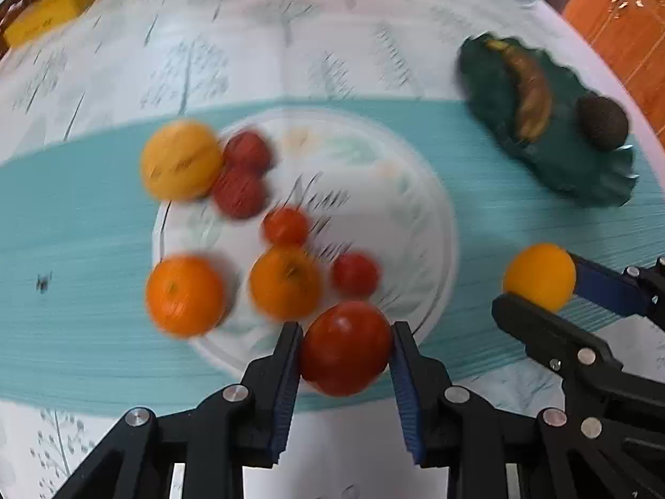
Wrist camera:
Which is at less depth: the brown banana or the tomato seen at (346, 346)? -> the tomato
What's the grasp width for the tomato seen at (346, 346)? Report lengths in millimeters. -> 35 mm
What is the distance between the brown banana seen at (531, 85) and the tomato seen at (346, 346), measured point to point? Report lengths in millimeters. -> 305 mm
